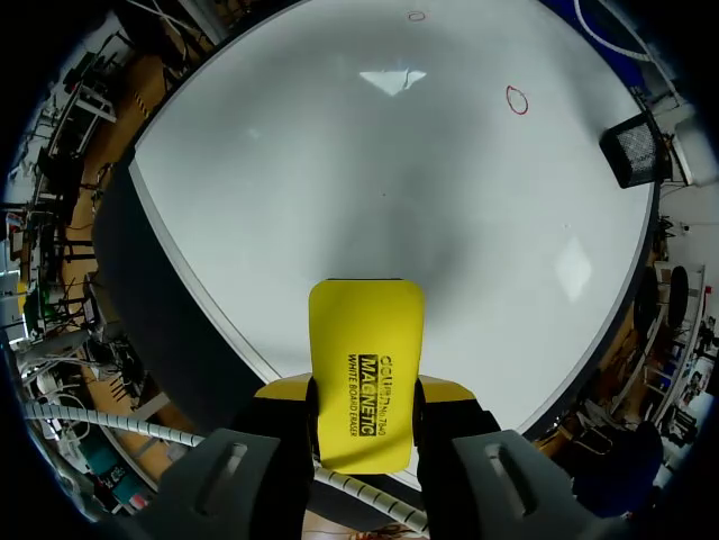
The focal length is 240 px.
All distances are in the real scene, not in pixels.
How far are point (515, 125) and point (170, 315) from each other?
38.5cm

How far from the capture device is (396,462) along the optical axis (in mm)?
95

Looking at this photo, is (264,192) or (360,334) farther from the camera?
(264,192)

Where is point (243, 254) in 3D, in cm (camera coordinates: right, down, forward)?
(-9.7, -1.7, 17.1)

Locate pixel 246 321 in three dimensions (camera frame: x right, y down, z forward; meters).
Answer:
(-0.097, 0.037, 0.175)

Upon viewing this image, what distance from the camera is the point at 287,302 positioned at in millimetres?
173

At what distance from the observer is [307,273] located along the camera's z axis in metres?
0.171

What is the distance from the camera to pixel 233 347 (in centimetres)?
17.7

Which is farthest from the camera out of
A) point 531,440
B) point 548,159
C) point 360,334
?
point 531,440

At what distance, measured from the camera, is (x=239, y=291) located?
0.173 meters

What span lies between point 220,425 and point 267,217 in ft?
0.745

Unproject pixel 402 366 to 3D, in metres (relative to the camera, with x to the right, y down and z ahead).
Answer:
(0.016, 0.038, 0.095)

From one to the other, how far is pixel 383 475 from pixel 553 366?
0.211 meters

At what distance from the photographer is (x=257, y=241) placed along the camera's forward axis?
17.0 centimetres

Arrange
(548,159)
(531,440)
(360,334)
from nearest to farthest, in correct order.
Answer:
1. (360,334)
2. (548,159)
3. (531,440)

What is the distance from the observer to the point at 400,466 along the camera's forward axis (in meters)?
0.095

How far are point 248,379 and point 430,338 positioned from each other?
0.161 meters

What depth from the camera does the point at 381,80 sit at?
15.7 centimetres

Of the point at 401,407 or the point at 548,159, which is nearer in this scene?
the point at 401,407

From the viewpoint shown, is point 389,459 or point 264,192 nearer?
point 389,459

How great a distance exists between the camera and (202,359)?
179 mm

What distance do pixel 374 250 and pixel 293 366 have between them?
112 millimetres

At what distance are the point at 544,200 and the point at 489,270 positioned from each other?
0.297ft
